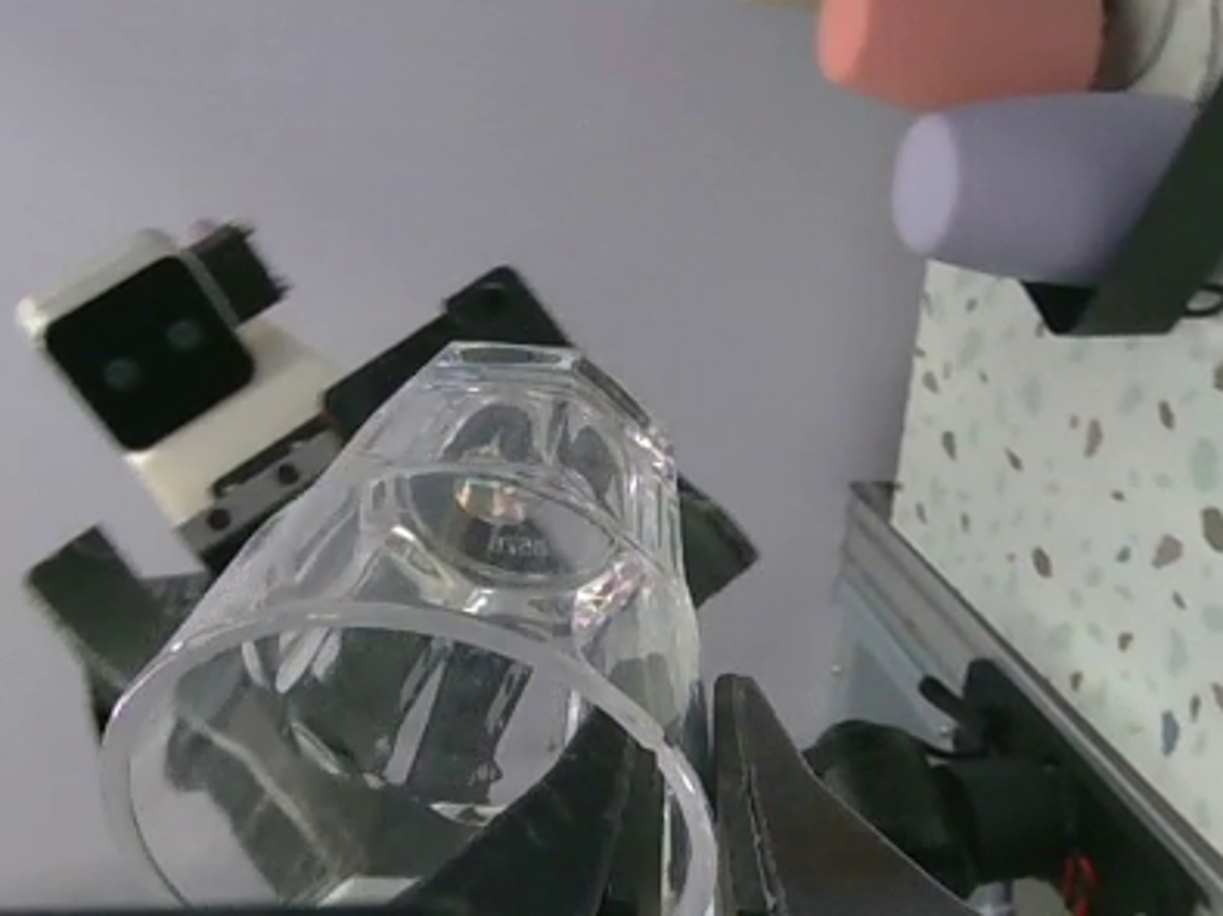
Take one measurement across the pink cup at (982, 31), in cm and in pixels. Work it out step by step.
Physical size ≈ 12.2 cm
Edge pixels: (817, 31), (1103, 31)
Apparent size = 1103 - 817 = 286 px
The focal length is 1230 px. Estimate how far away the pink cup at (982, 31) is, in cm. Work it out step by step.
Depth = focal length × physical size / apparent size = 1230 × 12.2 / 286 = 52.5 cm
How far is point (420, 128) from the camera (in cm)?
67.1
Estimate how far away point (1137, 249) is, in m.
0.448
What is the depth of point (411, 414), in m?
0.157
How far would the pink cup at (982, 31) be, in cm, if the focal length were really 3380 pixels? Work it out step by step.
Depth = focal length × physical size / apparent size = 3380 × 12.2 / 286 = 144.2 cm
